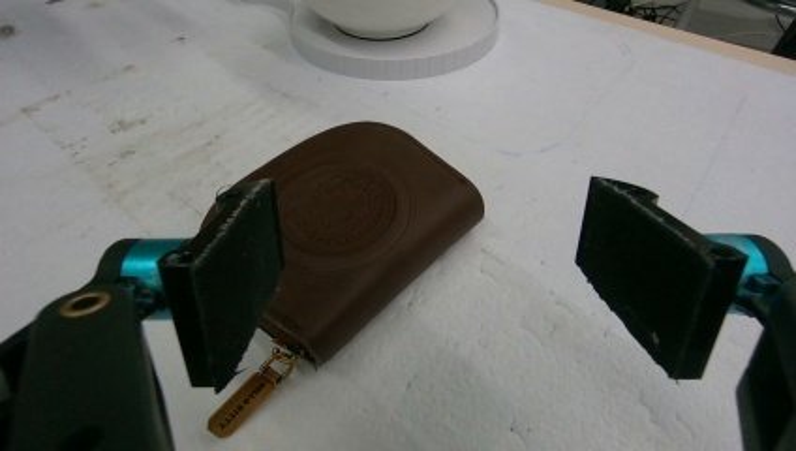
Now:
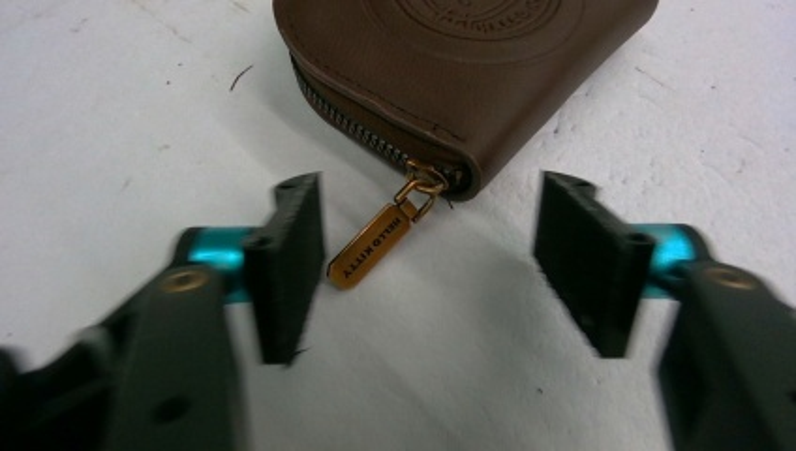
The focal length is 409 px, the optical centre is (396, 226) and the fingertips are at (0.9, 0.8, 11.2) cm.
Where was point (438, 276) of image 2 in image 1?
[294, 427]
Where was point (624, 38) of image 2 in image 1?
[462, 232]
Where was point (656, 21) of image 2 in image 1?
[504, 210]
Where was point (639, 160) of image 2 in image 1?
[471, 327]
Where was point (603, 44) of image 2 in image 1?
[439, 240]
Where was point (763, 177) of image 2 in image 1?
[570, 339]
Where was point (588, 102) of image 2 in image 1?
[439, 279]
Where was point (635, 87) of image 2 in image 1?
[478, 265]
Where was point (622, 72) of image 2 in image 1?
[470, 253]
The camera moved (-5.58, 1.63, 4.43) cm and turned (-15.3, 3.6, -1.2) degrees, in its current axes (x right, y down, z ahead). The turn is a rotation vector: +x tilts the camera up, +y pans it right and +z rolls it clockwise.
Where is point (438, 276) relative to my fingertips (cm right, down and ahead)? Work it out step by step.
In image 1: (294, 427)
Lens distortion: small
With the camera's turn undone = (294, 427) rotated by (15.3, -3.6, 1.2) degrees = (273, 305)
Parallax in x = 273 − 438 = -165 px
Pixels from centre = 273 − 396 = -123 px
Depth = (focal length × move right − pixels from centre × move ahead) / parallax = (409 × (-5.58) − (-123) × 4.43) / (-165) = (-2282.22 − (-544.89)) / (-165) = -1737.33 / (-165) = 10.5 cm
Right of the camera = (x − centre x) × depth / focal length = (438 − 396) × 10.5 / 409 = 1.1 cm
Down from the camera = (y − centre y) × depth / focal length = (276 − 226) × 10.5 / 409 = 1.3 cm
From the fingertips = (right, down, depth) − fingertips = (1.1, 1.3, 10.5) − (0.9, 0.8, 11.2) = (0.2, 0.5, -0.7) cm
Between the fingers? yes
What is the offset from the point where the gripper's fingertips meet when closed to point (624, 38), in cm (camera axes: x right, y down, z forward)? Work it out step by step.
In image 1: (462, 232)
Lens distortion: small
With the camera's turn undone = (462, 232) rotated by (15.3, -3.6, 1.2) degrees = (438, 122)
Parallax in x = 438 − 624 = -186 px
Pixels from centre = 438 − 396 = 42 px
Depth = (focal length × move right − pixels from centre × move ahead) / parallax = (409 × (-5.58) − 42 × 4.43) / (-186) = (-2282.22 − 186.06) / (-186) = -2468.28 / (-186) = 13.3 cm
Right of the camera = (x − centre x) × depth / focal length = (624 − 396) × 13.3 / 409 = 7.4 cm
Down from the camera = (y − centre y) × depth / focal length = (38 − 226) × 13.3 / 409 = -6.1 cm
From the fingertips = (right, down, depth) − fingertips = (7.4, -6.1, 13.3) − (0.9, 0.8, 11.2) = (6.5, -6.9, 2.1) cm
Between the fingers? no
